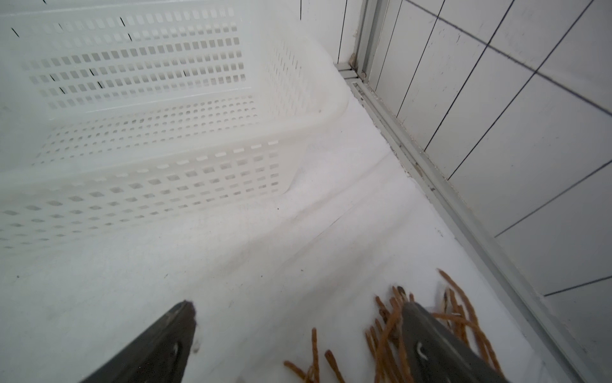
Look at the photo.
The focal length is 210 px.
Do we move right or left to line up with the brown fringe at (389, 326)? Use a full sentence.
In the photo, the brown fringe at (389, 326) is found to the right of the gripper.
Do we move right or left to line up with the white perforated basket at (149, 185)? Use a full sentence.
In the photo, the white perforated basket at (149, 185) is found to the left of the gripper.
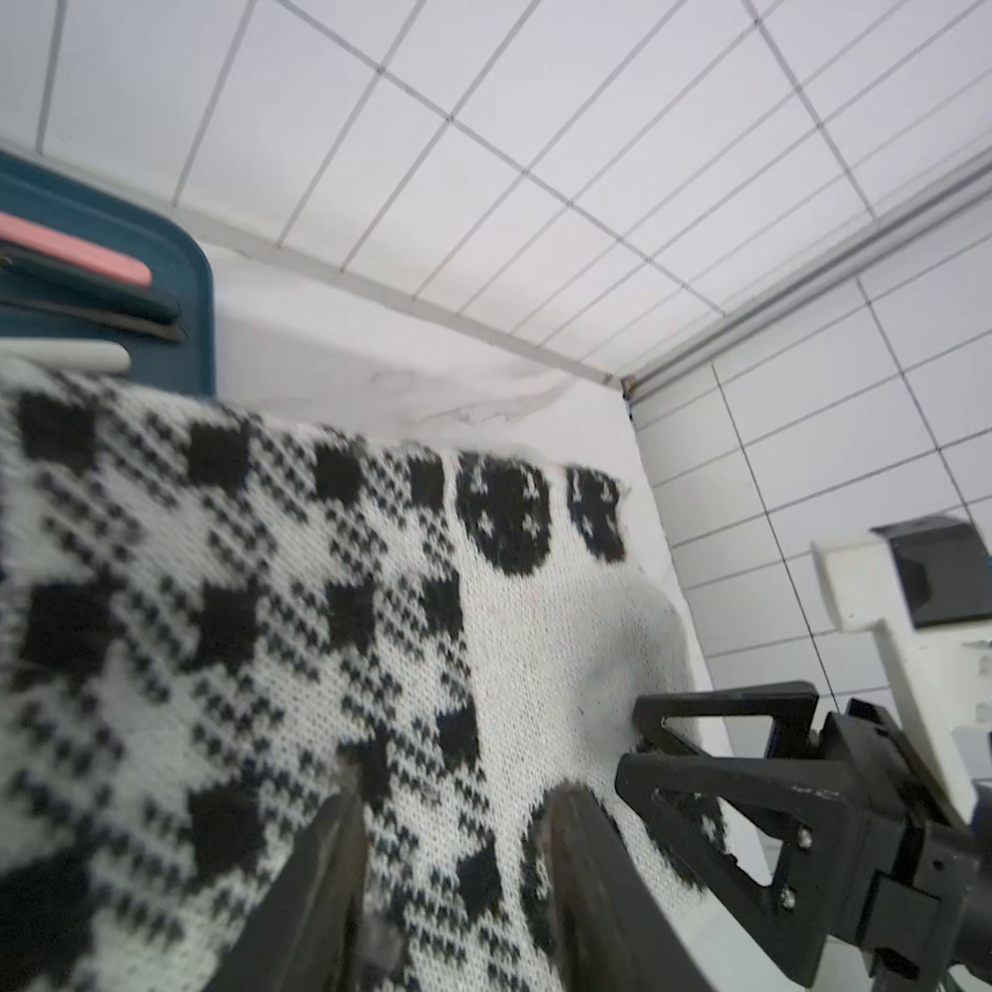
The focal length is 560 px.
Do we move right or left to line up with the dark-blue tray at (172, 283)? Use a full sentence.
In the photo, the dark-blue tray at (172, 283) is found to the left of the gripper.
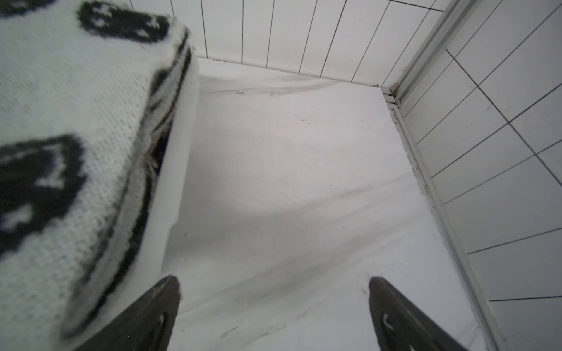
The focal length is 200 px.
Do we move right or left to line up with the scarf at (61, 106)? Use a full sentence.
In the photo, the scarf at (61, 106) is found to the left of the gripper.
